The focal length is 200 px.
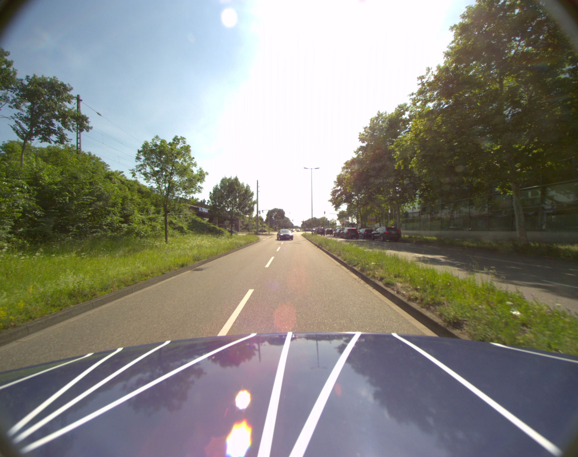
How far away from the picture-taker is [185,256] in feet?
30.9

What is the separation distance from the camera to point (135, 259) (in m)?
9.05

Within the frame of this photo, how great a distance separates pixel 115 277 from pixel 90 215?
8.96 metres

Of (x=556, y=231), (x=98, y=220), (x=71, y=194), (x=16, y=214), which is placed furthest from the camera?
(x=556, y=231)

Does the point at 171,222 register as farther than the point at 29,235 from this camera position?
Yes

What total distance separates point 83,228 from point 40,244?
337cm

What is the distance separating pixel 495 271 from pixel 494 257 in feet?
19.4

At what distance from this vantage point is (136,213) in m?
16.1

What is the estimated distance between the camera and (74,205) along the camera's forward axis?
10.5 m

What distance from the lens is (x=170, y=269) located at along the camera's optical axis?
7.06 meters

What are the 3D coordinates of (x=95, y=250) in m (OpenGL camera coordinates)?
(-8.60, -0.89, -8.98)

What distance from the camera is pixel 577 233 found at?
56.2 ft

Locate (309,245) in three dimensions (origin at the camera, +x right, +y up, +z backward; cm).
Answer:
(177, -135, -1868)

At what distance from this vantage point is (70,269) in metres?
6.59

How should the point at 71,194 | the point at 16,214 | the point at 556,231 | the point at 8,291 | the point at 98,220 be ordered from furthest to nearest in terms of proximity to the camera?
the point at 556,231 > the point at 98,220 > the point at 71,194 > the point at 16,214 > the point at 8,291

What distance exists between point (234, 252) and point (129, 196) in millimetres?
9578

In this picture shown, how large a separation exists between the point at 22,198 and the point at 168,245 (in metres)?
6.32

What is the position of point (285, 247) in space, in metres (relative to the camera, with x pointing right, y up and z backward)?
(-0.41, -1.44, -17.88)

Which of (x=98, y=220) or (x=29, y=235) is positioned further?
(x=98, y=220)

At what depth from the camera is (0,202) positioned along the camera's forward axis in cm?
767

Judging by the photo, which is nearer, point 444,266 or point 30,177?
point 444,266

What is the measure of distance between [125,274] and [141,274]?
0.41 m

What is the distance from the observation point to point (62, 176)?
11825 millimetres
